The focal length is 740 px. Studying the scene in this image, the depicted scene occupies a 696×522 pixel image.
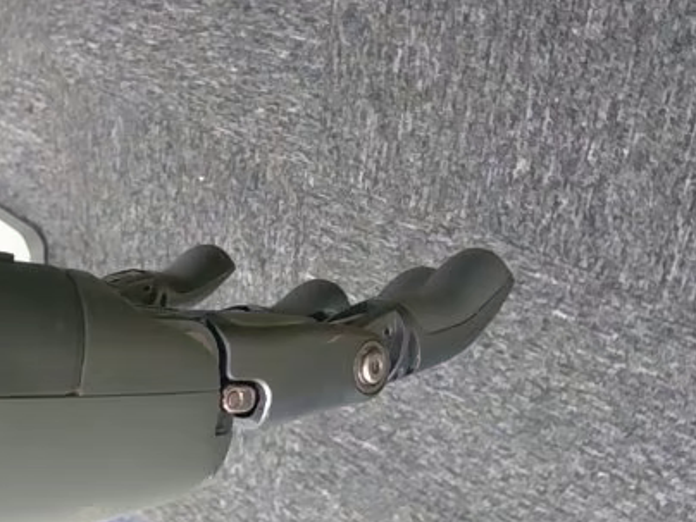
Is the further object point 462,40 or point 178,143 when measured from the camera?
point 178,143

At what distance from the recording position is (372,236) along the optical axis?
2.483 feet

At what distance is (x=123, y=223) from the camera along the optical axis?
986mm

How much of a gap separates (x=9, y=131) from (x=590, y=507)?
91.7cm

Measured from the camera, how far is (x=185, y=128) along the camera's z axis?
0.853 m

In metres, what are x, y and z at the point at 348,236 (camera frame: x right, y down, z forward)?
(-0.001, -0.026, 0.774)

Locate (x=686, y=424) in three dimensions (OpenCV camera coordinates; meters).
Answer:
(0.280, 0.135, 0.646)

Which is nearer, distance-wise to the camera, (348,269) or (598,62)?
(598,62)

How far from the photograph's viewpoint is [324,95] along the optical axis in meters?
0.725

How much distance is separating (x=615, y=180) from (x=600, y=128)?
0.043 metres

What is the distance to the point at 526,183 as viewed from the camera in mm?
643

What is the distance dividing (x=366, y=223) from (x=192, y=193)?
248mm

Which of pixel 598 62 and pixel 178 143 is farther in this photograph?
pixel 178 143

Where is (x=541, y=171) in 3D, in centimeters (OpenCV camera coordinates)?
(16.1, -7.6, 63.2)

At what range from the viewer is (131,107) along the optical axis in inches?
35.16

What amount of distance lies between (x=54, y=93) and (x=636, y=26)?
0.750 m

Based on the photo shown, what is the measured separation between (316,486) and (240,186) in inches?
15.53

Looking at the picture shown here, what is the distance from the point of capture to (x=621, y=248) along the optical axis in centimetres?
61.8

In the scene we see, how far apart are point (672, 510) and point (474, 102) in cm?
39.8

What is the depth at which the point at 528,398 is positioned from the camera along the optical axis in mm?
726

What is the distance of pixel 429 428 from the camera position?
80.9 centimetres
